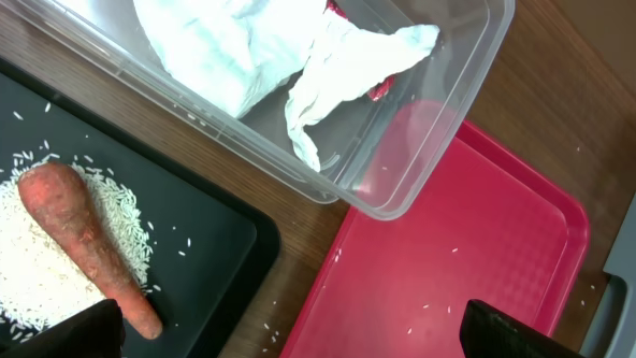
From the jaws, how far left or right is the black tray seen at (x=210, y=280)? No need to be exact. Just about 0.07 m left.
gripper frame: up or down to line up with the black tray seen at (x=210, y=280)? It's down.
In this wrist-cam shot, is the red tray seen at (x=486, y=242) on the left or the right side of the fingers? Should be right.
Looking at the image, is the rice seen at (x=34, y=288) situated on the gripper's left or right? Confirmed: left.
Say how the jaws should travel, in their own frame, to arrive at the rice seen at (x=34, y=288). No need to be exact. Move 0.19 m left, 0.10 m down and 0.12 m forward.
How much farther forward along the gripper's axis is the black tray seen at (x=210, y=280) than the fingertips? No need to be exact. Around 0.16 m forward.
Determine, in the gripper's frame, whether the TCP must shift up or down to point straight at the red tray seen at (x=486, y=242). It's down.
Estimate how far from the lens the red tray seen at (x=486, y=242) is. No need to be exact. That's 0.37 m.
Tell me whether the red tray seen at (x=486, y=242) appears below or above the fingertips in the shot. The red tray seen at (x=486, y=242) appears above the fingertips in the shot.
